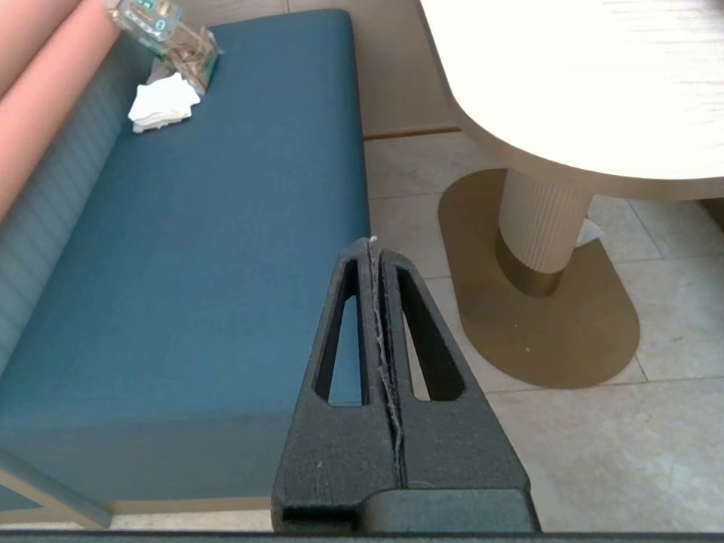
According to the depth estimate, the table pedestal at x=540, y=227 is 1073 mm from the camera.
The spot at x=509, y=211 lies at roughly 1147 mm from the camera.
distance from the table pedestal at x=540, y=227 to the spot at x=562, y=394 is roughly 356 mm
